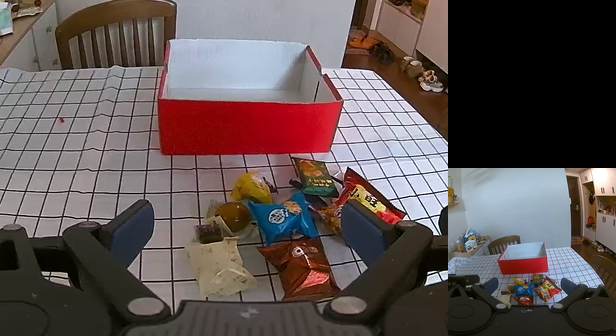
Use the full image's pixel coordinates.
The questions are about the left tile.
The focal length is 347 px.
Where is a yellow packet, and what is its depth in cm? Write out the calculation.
Position in the image: (249, 186)
Edges: (233, 186), (270, 188)
Span in pixels = √((270 - 233)² + (188 - 186)²) = 37 px
Physical span ≈ 5.0 cm
Distance = focal length · physical span / span in pixels = 347 · 5.0 / 37 = 46.9 cm
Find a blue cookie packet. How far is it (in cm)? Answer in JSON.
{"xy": [283, 216], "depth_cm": 40.0}
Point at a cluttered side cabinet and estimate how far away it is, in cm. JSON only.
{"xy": [20, 31], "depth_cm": 85.2}
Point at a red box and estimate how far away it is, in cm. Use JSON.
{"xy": [246, 129], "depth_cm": 52.2}
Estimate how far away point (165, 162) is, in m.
0.524
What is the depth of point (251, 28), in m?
1.446
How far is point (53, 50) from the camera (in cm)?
113.0
